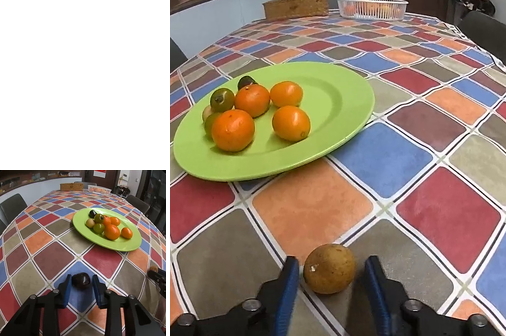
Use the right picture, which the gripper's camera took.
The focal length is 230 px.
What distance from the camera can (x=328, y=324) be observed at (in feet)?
0.334

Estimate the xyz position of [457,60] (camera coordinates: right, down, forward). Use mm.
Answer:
(239, -226, 379)

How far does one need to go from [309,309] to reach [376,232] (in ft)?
0.209

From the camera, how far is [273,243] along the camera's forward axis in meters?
0.137

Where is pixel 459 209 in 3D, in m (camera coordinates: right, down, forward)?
(0.090, 0.028, 0.149)

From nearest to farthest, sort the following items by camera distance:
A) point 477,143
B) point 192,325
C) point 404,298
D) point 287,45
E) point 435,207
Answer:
point 192,325 → point 404,298 → point 435,207 → point 477,143 → point 287,45

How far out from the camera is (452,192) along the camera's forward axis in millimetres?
160

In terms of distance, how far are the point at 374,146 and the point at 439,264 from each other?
0.365 feet

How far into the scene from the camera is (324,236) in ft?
0.459

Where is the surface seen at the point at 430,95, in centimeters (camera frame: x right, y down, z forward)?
(11.6, -9.5, 26.3)

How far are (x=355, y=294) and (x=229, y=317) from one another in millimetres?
75

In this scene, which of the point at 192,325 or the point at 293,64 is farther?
the point at 293,64

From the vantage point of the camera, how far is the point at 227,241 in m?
0.139

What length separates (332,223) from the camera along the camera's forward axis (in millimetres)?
146

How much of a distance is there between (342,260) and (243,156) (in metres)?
0.125

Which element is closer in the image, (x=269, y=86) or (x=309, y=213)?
(x=309, y=213)

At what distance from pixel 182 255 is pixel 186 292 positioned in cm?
3.0

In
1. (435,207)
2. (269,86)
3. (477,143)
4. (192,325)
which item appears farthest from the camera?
(269,86)

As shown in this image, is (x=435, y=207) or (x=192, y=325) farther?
(x=435, y=207)

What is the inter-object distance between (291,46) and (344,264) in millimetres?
461

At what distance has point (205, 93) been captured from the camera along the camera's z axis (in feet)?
1.031

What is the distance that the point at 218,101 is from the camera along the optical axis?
19.8 cm

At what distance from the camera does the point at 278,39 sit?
499 millimetres
